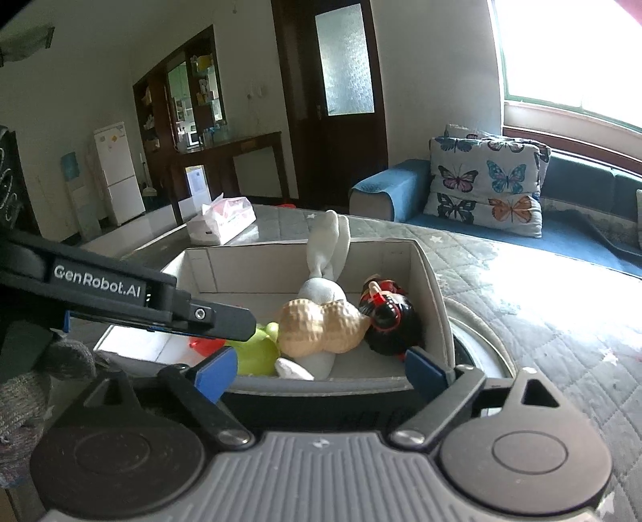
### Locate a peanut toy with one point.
<321, 327>

